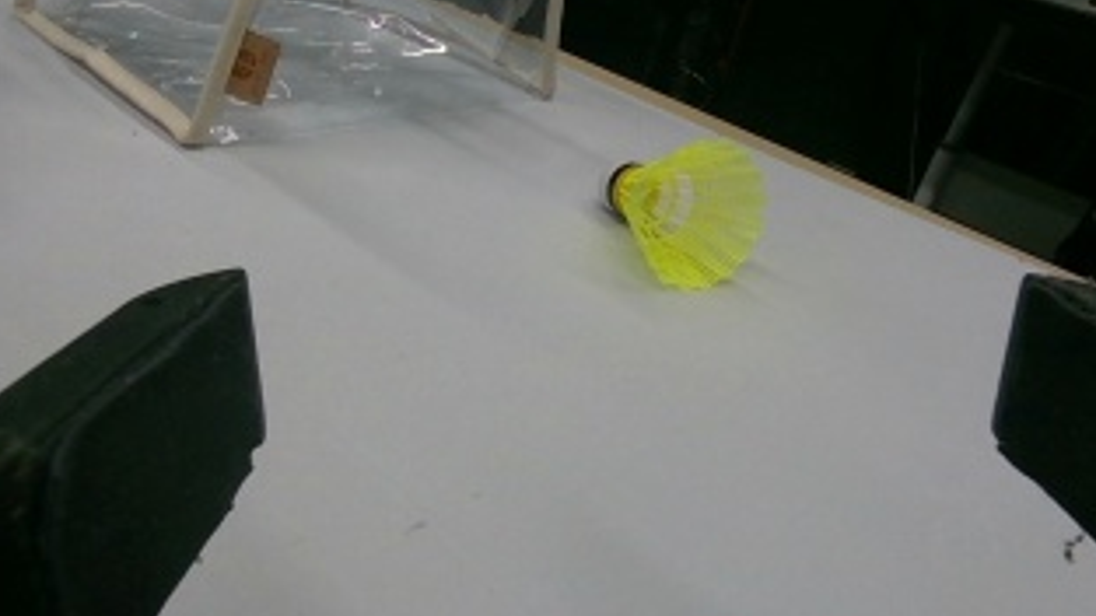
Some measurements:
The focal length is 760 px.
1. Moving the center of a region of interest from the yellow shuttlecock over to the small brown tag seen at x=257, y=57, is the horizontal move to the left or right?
left
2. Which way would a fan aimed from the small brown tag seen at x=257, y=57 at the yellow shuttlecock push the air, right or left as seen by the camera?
right
